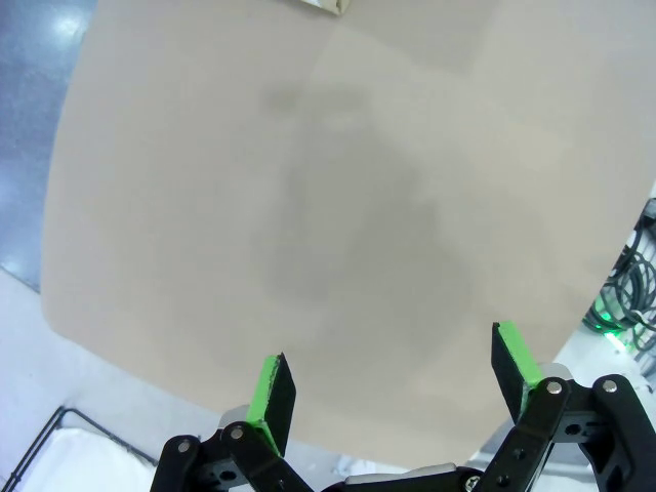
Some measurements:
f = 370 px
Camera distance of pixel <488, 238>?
12.8 in

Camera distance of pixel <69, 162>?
12.1 in

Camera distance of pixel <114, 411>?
65.9 in

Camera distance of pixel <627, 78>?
10.2 in

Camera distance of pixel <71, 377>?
63.3 in

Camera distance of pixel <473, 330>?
14.2 in

